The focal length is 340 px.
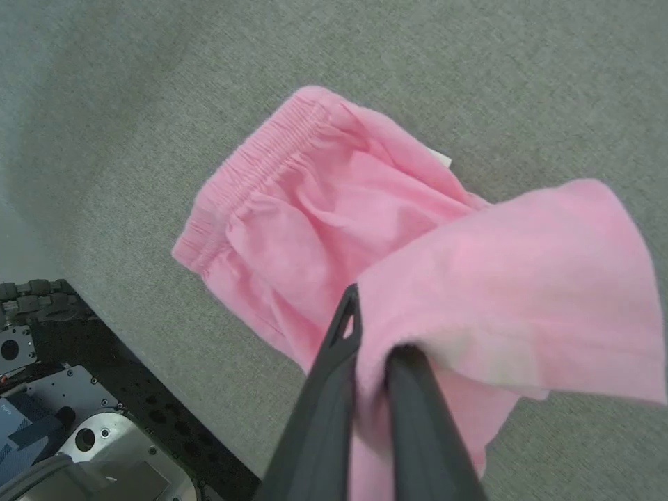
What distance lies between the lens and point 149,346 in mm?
223

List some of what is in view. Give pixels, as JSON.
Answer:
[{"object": "small white label", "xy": [441, 158]}]

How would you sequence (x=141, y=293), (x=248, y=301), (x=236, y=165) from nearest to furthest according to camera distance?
(x=236, y=165)
(x=248, y=301)
(x=141, y=293)

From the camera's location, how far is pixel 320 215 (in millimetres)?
157

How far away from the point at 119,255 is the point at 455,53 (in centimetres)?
23.9

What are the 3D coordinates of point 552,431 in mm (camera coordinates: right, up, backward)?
(120, -100, -176)

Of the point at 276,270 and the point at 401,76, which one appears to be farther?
the point at 401,76

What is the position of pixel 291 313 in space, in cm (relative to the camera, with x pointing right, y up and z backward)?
(-2.0, -3.0, -16.6)

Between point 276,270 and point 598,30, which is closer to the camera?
point 276,270

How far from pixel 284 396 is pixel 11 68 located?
0.288 metres

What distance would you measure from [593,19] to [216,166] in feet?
0.828

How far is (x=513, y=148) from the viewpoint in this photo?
184mm

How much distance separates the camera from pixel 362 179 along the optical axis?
0.524 ft

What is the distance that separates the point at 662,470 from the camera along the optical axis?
0.166 m

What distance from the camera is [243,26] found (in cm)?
20.9

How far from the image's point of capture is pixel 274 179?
0.155m

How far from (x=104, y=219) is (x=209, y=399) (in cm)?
13.1

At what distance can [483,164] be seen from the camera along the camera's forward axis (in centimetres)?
18.5
